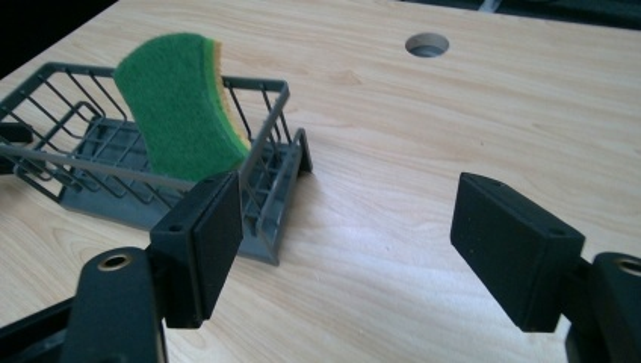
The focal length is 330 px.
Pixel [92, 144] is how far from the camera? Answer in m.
roughly 0.312 m

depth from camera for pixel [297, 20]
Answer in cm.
roughly 45.7 cm

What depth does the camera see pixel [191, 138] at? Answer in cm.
roughly 21.7 cm

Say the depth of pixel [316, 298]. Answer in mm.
roughly 238 mm

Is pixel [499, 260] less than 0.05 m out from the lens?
nope

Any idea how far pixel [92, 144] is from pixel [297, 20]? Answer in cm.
roughly 30.2 cm

